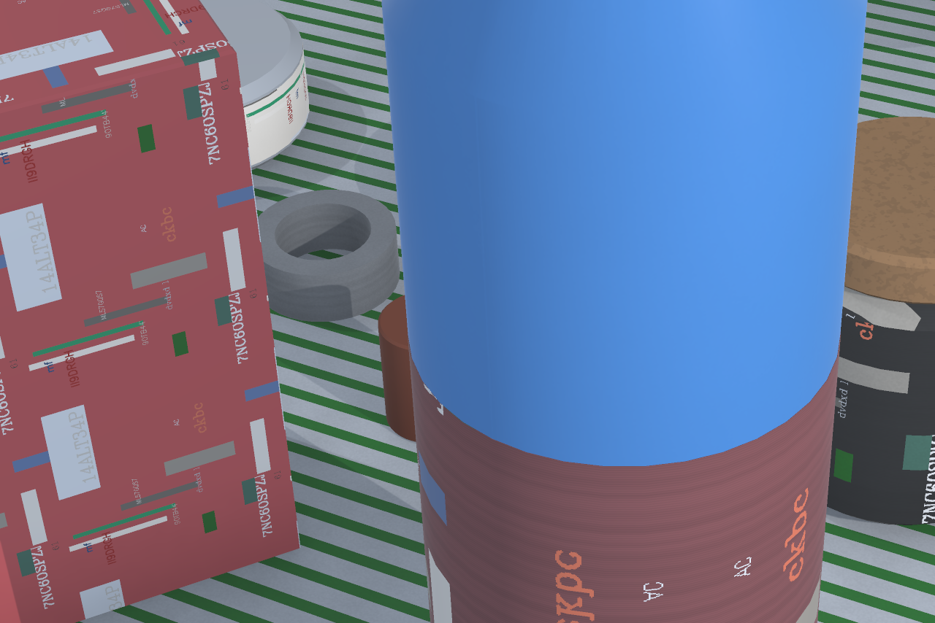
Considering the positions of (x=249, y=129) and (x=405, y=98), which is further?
(x=249, y=129)

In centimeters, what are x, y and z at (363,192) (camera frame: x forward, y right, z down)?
(74.8, -3.7, -4.2)

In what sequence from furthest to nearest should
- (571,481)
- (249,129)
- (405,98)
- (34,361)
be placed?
(249,129) → (34,361) → (571,481) → (405,98)

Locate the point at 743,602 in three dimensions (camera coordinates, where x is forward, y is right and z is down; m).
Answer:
(0.430, 0.056, 0.059)

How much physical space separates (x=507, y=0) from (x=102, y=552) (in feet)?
0.896

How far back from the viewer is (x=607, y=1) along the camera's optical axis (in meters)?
0.348

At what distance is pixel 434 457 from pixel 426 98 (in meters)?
0.089

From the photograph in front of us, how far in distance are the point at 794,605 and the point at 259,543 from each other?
0.655 ft

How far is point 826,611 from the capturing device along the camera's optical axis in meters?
0.578

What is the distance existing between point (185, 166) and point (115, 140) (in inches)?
0.79

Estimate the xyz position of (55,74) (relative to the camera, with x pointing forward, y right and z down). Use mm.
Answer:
(500, -97, -56)

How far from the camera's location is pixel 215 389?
0.561 meters

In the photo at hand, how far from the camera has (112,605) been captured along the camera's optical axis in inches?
23.18

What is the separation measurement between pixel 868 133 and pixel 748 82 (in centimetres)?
24.7

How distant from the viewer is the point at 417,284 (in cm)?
40.5

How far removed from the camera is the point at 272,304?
2.279 ft

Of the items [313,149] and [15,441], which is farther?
[313,149]

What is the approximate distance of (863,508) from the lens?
595 mm

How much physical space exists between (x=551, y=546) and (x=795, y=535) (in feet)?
0.173

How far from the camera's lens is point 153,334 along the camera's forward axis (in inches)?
21.34

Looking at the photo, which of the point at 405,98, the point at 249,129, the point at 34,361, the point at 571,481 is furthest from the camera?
the point at 249,129

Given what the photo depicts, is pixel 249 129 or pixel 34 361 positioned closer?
pixel 34 361

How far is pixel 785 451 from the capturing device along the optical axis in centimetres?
41.2
